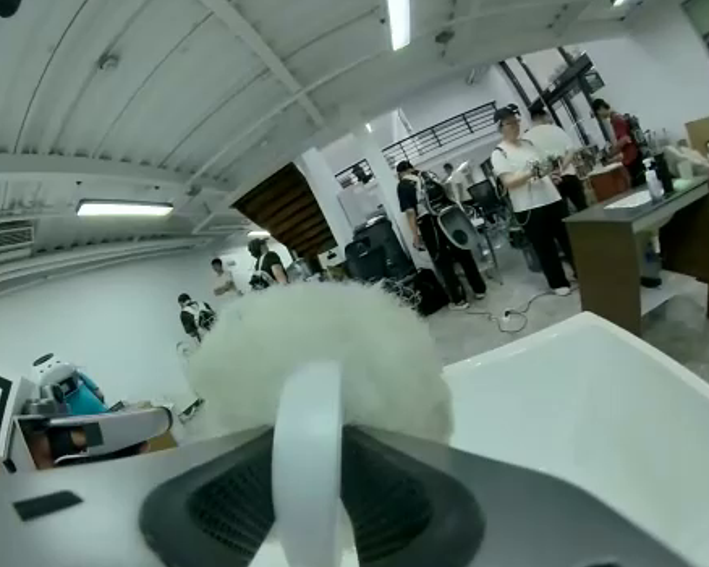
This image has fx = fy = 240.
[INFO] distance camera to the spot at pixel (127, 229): 247 cm.
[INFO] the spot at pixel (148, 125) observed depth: 144 cm.
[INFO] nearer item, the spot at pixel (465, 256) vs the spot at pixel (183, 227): The spot at pixel (465, 256).
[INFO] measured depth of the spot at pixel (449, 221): 227 cm.
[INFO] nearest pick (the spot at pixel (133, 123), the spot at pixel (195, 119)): The spot at pixel (133, 123).
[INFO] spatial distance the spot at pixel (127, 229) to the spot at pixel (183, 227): 100 cm.
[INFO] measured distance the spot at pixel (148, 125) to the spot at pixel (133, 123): 14 cm.
